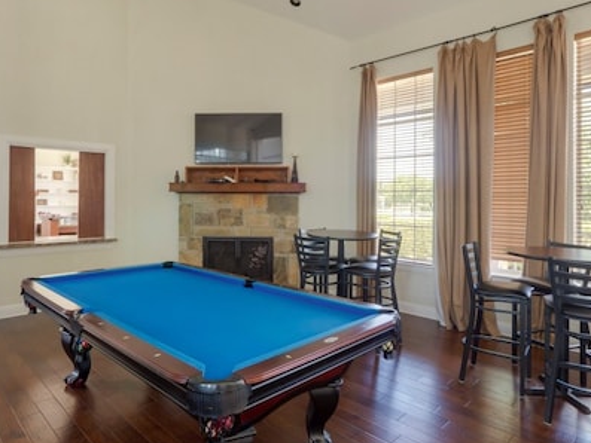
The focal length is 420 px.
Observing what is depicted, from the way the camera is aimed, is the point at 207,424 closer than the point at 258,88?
Yes

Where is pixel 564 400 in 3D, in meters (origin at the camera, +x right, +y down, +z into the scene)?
(1.80, 1.20, 3.01)

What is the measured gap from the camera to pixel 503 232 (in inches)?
169

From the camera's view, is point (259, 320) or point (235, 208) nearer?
point (259, 320)

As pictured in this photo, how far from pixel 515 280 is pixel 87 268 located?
464 centimetres

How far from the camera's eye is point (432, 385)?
3.16 m

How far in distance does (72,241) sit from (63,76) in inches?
78.5

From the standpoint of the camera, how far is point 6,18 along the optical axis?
4.26 metres

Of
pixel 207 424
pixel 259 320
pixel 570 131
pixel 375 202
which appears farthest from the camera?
pixel 375 202

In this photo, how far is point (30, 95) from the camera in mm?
4478

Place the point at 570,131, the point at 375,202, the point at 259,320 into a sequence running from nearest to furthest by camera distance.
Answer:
the point at 259,320 → the point at 570,131 → the point at 375,202

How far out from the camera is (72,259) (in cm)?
493

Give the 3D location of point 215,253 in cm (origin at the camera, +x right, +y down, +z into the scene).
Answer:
(-112, 43, 565)

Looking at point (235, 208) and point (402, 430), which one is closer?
point (402, 430)

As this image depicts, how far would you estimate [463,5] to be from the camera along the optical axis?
4419mm

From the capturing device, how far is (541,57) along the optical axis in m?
3.87

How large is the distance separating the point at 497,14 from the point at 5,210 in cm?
559

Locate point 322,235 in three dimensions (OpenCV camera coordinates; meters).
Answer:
(0.25, 0.13, 4.28)

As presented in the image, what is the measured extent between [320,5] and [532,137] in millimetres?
2822

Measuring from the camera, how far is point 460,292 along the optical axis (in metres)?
4.45

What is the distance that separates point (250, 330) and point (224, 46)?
475cm

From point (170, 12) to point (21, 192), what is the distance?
10.0 ft

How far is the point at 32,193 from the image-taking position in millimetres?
4922
